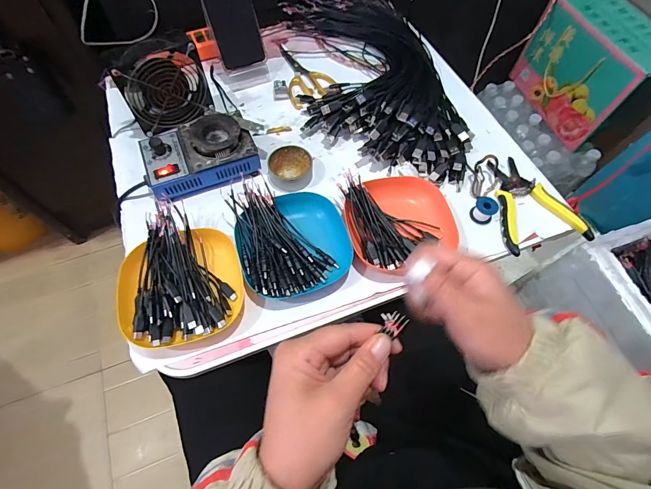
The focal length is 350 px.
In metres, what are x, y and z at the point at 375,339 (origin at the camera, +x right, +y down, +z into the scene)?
(0.036, 0.067, 0.246)

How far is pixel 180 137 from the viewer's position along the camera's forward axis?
1.625ft

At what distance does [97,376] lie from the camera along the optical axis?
847mm

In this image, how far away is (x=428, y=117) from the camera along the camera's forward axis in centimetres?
51.3

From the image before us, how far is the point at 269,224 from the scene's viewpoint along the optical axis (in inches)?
17.46

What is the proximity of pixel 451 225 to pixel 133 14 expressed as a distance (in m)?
0.628

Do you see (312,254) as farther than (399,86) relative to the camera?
No

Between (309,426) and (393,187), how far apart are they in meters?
0.351

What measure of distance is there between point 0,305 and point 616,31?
1.675 metres

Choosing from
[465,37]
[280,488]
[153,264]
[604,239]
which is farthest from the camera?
[465,37]

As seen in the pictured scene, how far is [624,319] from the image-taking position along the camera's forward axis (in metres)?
0.468

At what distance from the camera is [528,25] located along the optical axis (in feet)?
2.818

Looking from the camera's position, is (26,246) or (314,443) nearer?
(314,443)

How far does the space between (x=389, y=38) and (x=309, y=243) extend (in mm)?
425

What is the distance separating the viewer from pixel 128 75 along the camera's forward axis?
0.474m

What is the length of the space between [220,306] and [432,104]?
42.6 centimetres

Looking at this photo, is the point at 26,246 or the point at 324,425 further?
the point at 26,246

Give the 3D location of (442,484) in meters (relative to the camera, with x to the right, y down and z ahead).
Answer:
(0.118, 0.243, 0.353)

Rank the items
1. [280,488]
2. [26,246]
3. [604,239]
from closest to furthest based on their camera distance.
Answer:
[280,488]
[604,239]
[26,246]

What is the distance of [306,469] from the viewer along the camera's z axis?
0.208 m

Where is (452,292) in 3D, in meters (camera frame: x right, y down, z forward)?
(0.092, 0.035, 0.250)

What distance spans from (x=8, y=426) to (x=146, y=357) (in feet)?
2.339

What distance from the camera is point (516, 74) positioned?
103.7 cm
